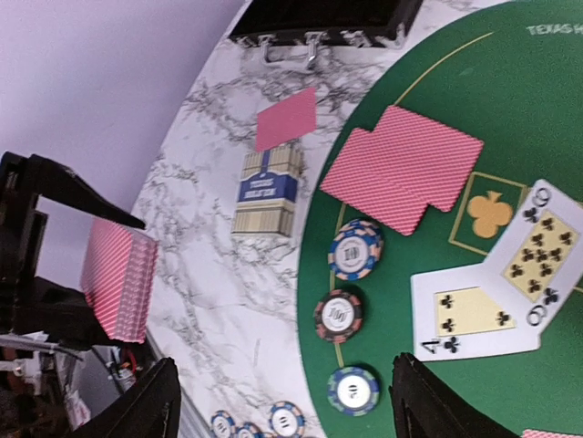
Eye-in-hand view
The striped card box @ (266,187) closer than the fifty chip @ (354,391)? no
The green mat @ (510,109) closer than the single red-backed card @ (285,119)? yes
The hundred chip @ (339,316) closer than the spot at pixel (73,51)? yes
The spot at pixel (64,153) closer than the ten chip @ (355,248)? no
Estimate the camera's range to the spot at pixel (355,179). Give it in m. 0.250 m
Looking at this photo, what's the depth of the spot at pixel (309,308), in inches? 10.3 in
